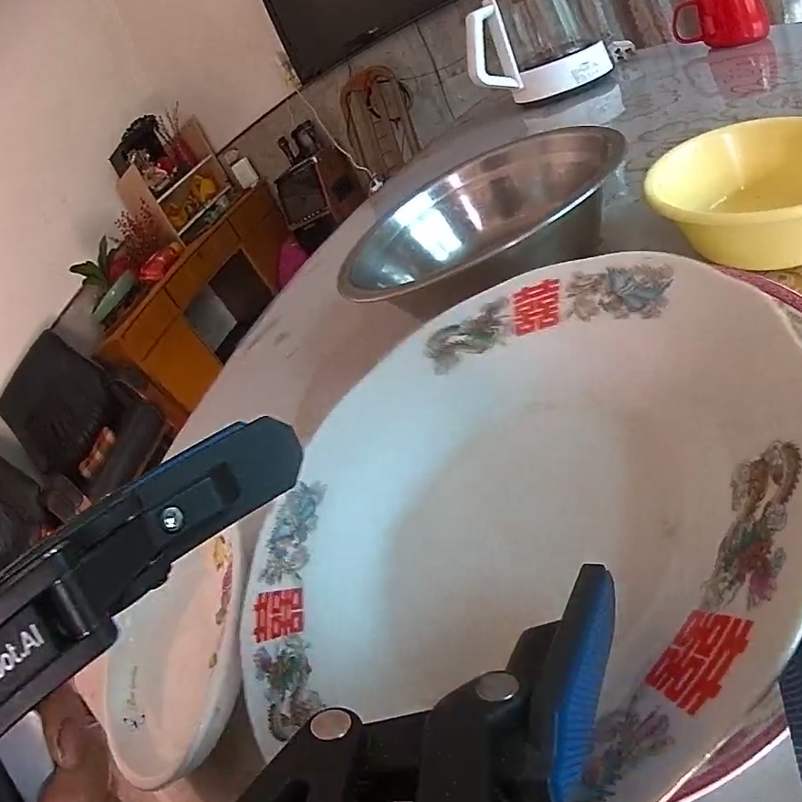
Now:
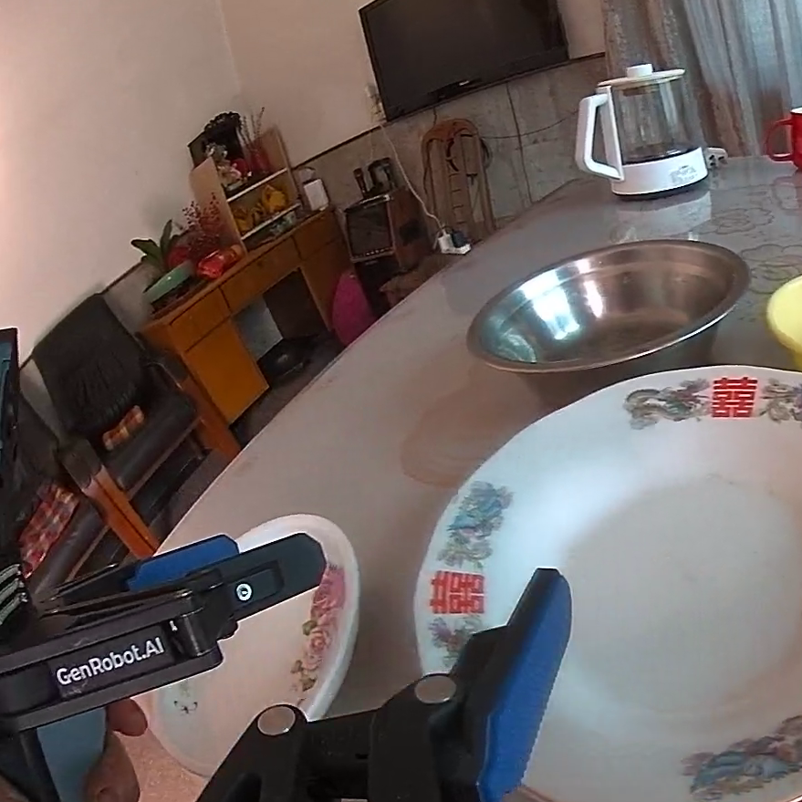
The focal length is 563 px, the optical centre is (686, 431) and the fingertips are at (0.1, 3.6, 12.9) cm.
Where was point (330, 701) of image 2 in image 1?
[222, 727]
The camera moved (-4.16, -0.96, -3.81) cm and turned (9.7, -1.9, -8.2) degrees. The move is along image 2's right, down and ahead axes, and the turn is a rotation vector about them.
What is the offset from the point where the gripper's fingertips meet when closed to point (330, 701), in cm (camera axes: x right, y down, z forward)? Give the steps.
Same point in image 1: (222, 727)
Lens distortion: too large to triangulate
Depth ≈ 16.9 cm
Right of the camera ≈ -14.0 cm
Down from the camera ≈ 10.6 cm
Offset = (right, down, depth) − fingertips = (-14.0, 10.6, 16.9) − (0.1, 3.6, 12.9) = (-14.1, 7.0, 4.0) cm
If I closed now, would that point be between the fingertips? no
